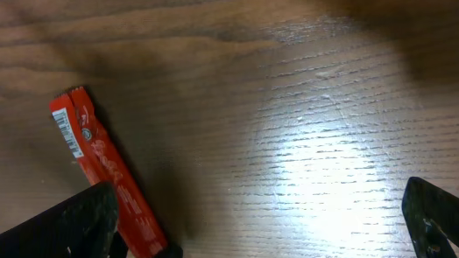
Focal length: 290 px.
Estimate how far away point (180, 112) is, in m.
0.161
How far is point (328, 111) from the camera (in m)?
0.137
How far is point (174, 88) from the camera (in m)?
0.157
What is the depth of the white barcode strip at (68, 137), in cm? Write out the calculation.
Actual size ≈ 3.1 cm
Opposite edges: (58, 110), (76, 156)
Size in the image = √((76 − 58)² + (156 − 110)²) = 49 px
Distance from the camera = focal length × actual size / size in the image = 290 × 3.1 / 49 = 18.3 cm
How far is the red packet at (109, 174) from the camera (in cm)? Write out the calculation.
Actual size ≈ 2.5 cm
Opposite edges: (92, 184), (125, 166)
Size in the image = √((125 − 92)² + (184 − 166)²) = 38 px
Distance from the camera = focal length × actual size / size in the image = 290 × 2.5 / 38 = 19.1 cm
